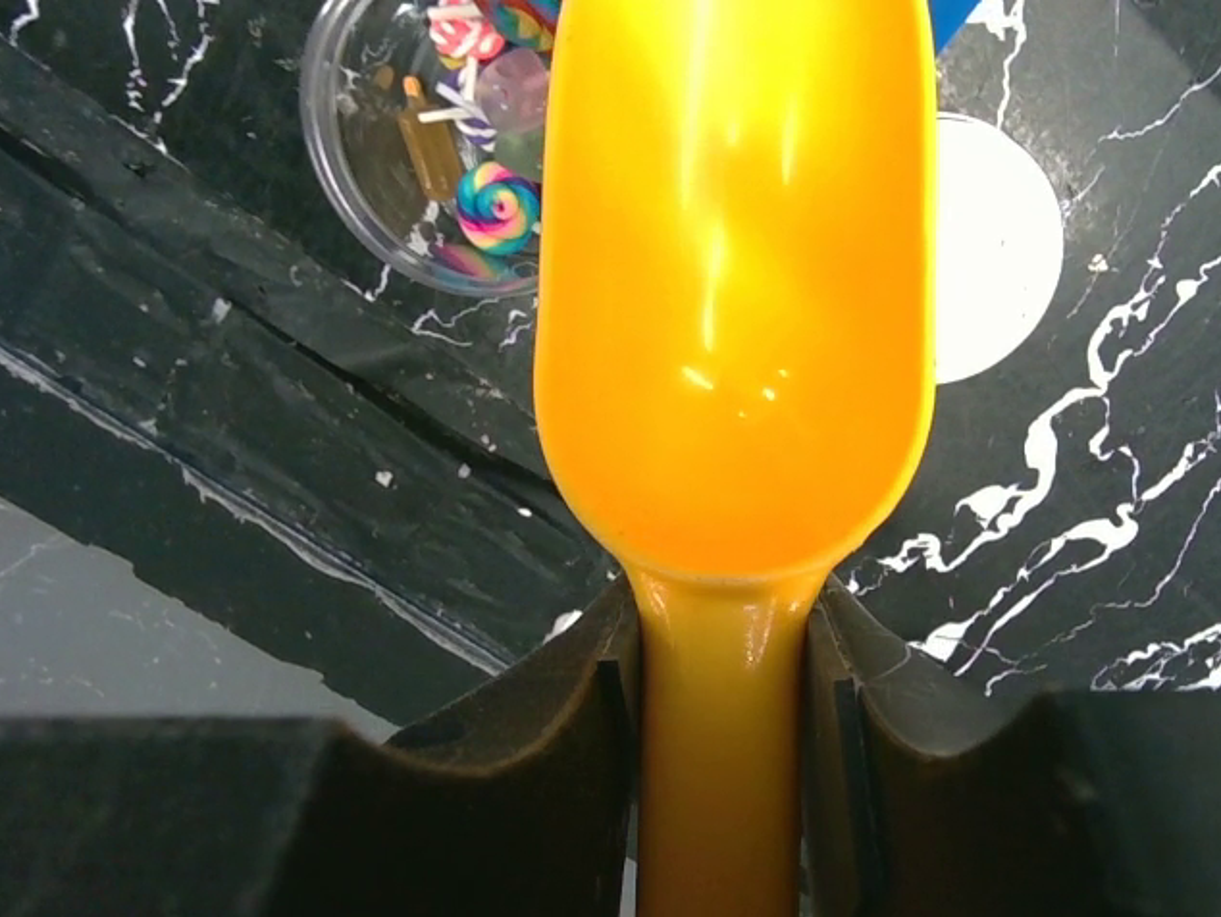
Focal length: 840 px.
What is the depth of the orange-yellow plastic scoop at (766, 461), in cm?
11.4
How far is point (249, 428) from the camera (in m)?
0.298
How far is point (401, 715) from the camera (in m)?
0.344
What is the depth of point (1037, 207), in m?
0.257
